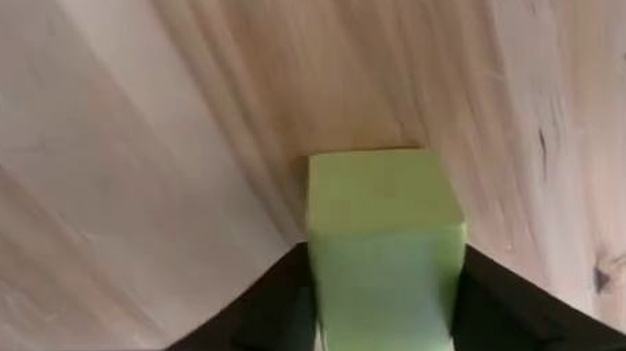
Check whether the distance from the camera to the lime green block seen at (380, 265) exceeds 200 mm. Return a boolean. False
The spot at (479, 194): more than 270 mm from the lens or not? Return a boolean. False
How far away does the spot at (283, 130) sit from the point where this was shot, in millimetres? 108 mm.
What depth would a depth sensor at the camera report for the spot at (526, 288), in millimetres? 76 mm.
